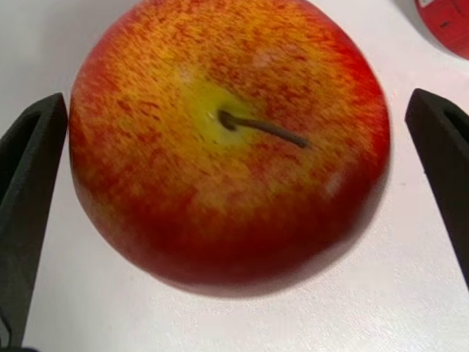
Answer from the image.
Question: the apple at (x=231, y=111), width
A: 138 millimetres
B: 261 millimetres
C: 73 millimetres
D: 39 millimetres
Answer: C

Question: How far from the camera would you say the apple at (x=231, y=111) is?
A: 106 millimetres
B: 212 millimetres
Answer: A

